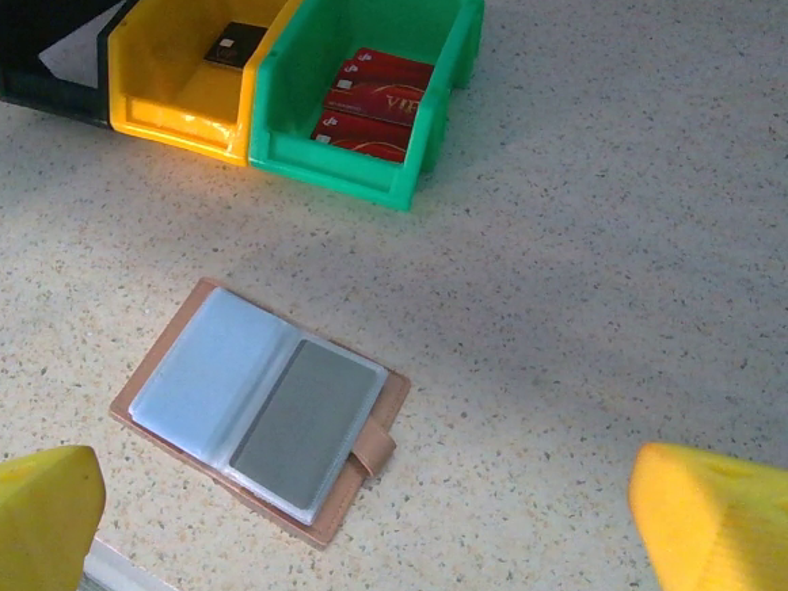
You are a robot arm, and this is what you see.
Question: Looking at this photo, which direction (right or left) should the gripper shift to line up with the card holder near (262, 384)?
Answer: left

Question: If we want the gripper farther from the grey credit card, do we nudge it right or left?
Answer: right

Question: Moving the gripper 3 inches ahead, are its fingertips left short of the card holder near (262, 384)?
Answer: yes

